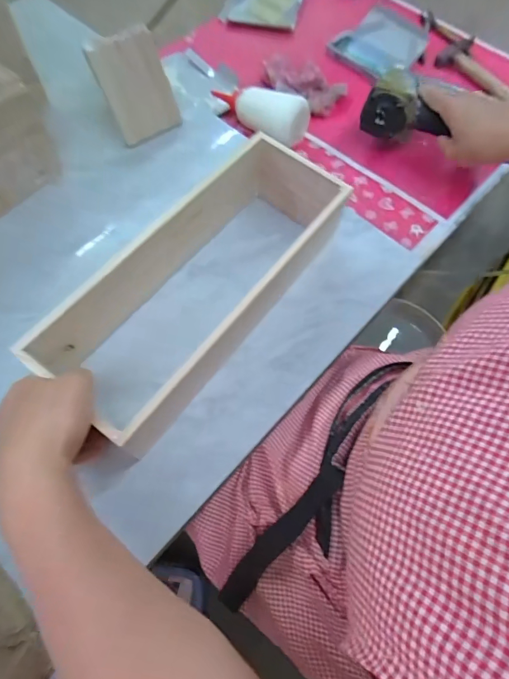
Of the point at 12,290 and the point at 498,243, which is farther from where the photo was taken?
the point at 498,243

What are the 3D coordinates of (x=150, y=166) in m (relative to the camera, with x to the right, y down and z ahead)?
(-0.141, -0.234, 0.539)

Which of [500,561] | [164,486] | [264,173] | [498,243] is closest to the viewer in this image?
[500,561]

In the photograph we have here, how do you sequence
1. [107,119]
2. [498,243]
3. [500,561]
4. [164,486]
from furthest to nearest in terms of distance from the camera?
[498,243] → [107,119] → [164,486] → [500,561]

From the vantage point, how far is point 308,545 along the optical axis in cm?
34.8

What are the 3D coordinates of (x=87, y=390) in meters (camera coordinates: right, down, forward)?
(-0.130, 0.040, 0.309)

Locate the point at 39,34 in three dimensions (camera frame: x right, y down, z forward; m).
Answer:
(-0.325, -0.460, 0.599)

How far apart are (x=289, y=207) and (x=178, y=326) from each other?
0.20 meters

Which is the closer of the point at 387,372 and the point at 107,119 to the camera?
the point at 387,372

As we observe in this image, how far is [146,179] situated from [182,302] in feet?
0.66

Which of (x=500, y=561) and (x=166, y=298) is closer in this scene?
(x=500, y=561)

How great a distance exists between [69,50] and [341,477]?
703 millimetres

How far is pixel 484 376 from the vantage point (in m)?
0.20

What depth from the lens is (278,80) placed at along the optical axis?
1.996ft

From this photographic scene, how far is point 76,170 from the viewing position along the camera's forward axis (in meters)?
0.53

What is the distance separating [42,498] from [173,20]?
0.91m

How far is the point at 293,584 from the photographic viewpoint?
1.150 ft

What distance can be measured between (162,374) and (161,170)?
29.4cm

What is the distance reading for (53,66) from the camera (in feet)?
1.95

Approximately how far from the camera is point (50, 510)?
9.17 inches

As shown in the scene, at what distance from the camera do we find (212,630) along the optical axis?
24.1 centimetres

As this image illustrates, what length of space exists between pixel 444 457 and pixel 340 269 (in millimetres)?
329

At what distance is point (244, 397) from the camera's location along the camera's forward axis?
41.3cm
